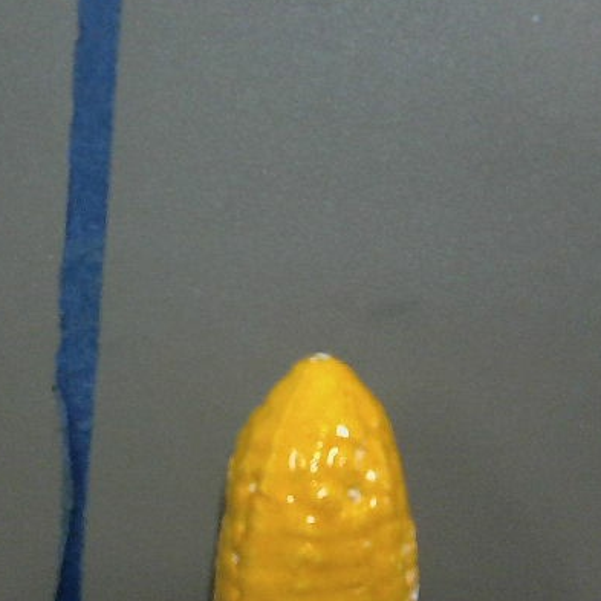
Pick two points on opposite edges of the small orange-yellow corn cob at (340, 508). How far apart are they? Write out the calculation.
Real span ~ 3.2 cm
Edges: (227, 508), (407, 508)
Apparent span = 407 - 227 = 180 px
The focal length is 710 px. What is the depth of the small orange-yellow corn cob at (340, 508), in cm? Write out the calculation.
Depth = focal length * real span / apparent span = 710 * 3.2 / 180 = 12.6 cm
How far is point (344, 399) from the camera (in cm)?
13.0
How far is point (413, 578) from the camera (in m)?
0.125
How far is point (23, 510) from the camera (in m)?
0.163
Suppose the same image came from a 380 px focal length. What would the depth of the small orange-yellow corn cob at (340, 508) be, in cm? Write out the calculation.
Depth = focal length * real span / apparent span = 380 * 3.2 / 180 = 6.8 cm
